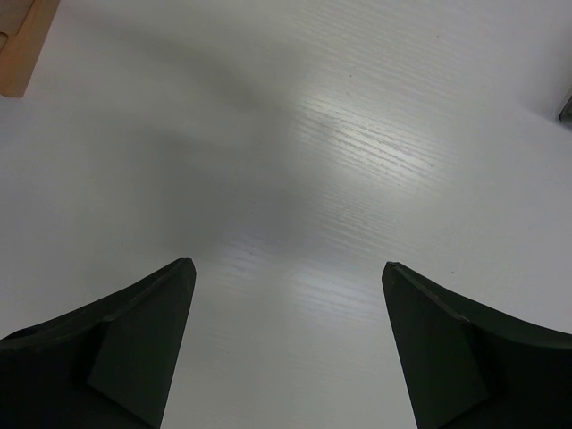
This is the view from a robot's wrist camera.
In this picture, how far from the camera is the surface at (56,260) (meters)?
0.238 m
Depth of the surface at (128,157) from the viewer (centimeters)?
21.9 cm
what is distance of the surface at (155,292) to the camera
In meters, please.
0.109 m
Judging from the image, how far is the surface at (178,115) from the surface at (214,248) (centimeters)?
8.8 cm
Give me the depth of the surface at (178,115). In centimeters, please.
21.3 cm
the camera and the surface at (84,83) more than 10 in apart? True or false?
False
